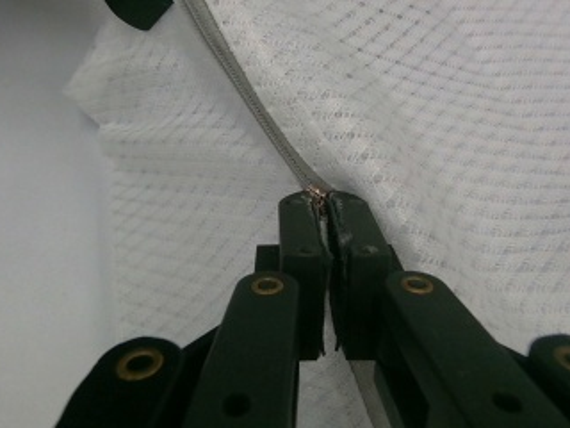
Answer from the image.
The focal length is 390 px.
Which one is deeper in the image, the surface at (268, 298) or the zipper @ (250, 98)?
I think the zipper @ (250, 98).
Where along the depth axis is the surface at (45, 129), counting from the camera?
Close to 7.2 inches.
Based on this photo, what's the distance between the zipper @ (250, 98) and the surface at (45, 129)?
Looks like 5.0 inches.
The surface at (100, 218) vs the surface at (264, 104), which is nearer the lens?
The surface at (264, 104) is nearer the lens.
Let me know the depth of the surface at (15, 325).
Depth: 5.8 inches.
Kindly provide the distance between the surface at (100, 218) and the surface at (540, 45).
Best guess: 7.4 inches.
